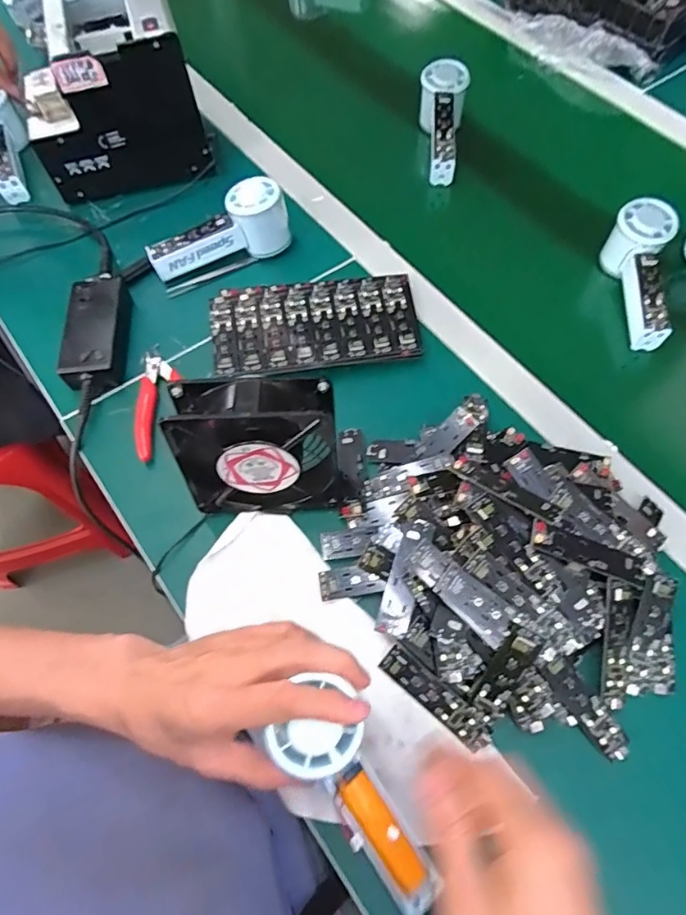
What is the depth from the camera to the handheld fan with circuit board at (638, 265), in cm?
53.9
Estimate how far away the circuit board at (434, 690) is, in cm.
38.2
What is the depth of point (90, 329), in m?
0.501
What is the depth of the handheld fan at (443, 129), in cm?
64.5
